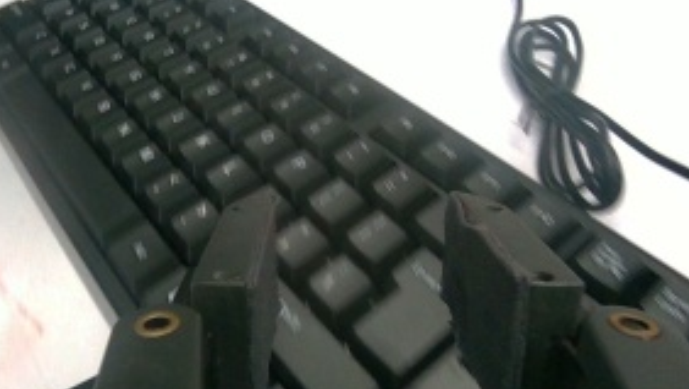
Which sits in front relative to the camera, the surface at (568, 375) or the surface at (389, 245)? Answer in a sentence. The surface at (568, 375) is the nearer one.
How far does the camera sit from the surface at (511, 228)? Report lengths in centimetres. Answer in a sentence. It's about 8.8 centimeters away.
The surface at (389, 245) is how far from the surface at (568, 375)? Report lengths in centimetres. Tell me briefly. Around 8.6 centimeters, point to point.
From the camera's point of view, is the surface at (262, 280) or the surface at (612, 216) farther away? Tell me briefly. The surface at (612, 216).
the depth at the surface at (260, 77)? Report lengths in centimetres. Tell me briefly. Maybe 21.4 centimeters.
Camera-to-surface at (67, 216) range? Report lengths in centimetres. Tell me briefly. Depth: 17.8 centimeters.
